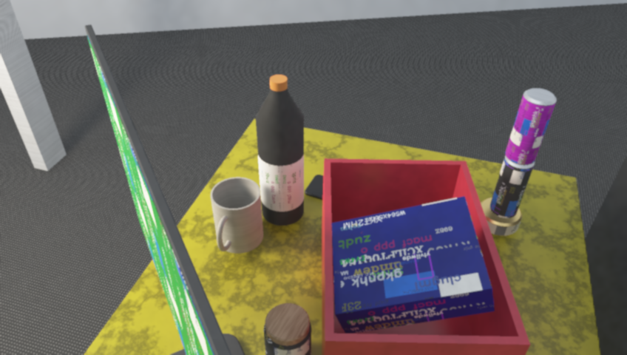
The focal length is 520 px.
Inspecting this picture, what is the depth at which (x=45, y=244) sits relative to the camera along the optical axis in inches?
74.35

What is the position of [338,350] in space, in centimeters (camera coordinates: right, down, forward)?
(3.2, 22.3, 66.6)

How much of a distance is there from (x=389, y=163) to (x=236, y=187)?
0.298 metres

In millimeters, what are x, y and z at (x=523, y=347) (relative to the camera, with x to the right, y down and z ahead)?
(267, 217, 658)

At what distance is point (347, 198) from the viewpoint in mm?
993

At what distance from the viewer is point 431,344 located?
655 millimetres

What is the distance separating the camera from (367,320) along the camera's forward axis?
710 millimetres

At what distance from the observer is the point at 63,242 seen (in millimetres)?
1895

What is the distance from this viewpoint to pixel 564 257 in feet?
3.263

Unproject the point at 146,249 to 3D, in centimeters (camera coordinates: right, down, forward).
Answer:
(-60.6, 26.2, 187.5)

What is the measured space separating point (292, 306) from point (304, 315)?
24mm

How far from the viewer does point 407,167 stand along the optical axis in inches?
37.12

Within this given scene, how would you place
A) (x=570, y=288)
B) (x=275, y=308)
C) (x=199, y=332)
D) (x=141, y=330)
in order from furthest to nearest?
(x=570, y=288)
(x=141, y=330)
(x=275, y=308)
(x=199, y=332)

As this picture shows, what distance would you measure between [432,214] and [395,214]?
0.056m

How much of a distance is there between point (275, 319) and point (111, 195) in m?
1.552

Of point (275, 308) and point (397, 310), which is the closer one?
point (397, 310)

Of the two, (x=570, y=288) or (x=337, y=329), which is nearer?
(x=337, y=329)

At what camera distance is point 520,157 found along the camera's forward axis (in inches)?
36.45

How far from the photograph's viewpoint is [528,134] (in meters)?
0.894

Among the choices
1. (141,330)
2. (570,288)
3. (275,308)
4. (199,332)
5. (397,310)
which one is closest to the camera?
(199,332)

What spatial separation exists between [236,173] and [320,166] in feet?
0.635

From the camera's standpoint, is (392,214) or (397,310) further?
(392,214)

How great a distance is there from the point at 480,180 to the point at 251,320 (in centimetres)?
61.3
